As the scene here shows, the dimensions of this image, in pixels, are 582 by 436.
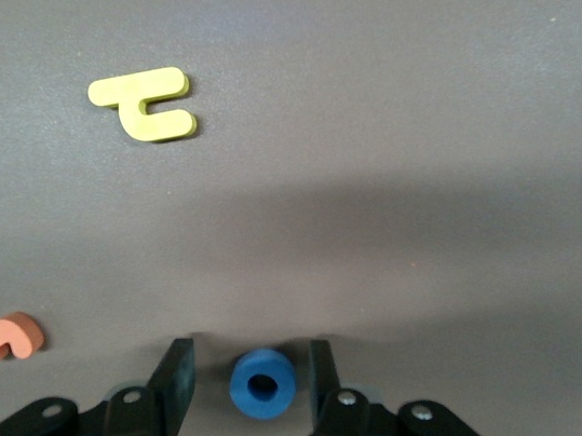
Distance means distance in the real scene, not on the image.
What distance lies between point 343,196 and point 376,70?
0.046m

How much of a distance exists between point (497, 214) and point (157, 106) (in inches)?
5.13

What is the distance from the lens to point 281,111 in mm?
150

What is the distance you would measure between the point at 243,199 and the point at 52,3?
9.8 cm

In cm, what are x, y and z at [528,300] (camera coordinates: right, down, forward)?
(9.0, 3.1, 15.9)

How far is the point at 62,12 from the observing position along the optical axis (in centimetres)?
14.5

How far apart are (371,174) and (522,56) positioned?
67mm

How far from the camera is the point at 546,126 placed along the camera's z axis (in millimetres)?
151

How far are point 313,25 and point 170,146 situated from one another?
67 millimetres

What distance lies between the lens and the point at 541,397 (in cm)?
16.4

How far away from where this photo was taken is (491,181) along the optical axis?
6.04 inches

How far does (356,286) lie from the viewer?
15.8 cm

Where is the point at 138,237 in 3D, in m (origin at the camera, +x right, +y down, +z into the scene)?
(-0.057, 0.007, 0.156)

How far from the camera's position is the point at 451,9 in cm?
14.6

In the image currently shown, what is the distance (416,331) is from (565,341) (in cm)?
5.7

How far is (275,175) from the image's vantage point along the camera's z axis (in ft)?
0.501

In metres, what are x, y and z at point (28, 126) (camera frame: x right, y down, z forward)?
(-0.097, -0.034, 0.150)

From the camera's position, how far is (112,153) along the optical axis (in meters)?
0.152
